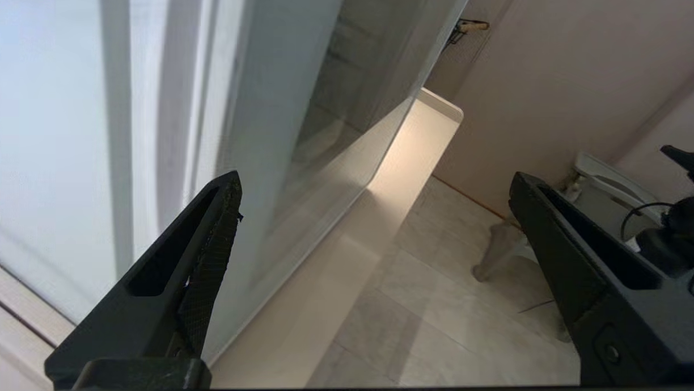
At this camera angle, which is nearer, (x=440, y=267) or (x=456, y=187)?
(x=440, y=267)

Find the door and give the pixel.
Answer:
[278,132]

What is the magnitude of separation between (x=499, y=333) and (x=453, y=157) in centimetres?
96.4

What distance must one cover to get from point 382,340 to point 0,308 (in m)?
1.231

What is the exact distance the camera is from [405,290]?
1.545 meters

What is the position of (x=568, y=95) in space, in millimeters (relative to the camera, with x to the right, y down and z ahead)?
(1024, -463, 1694)

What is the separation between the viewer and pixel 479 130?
1.962 m

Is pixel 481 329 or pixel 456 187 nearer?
pixel 481 329

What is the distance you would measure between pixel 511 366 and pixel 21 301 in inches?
65.73

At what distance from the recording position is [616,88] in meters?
1.604

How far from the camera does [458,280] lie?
1720 mm

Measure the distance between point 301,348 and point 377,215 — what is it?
0.231 m

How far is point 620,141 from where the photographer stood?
168.7 cm

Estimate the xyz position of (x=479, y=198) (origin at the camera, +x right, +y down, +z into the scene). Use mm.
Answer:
(770, 17, 2146)

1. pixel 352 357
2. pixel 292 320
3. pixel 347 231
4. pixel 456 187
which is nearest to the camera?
pixel 292 320

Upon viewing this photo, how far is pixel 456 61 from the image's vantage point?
6.049 ft

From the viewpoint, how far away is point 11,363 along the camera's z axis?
0.810ft

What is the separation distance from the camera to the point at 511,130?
6.185ft
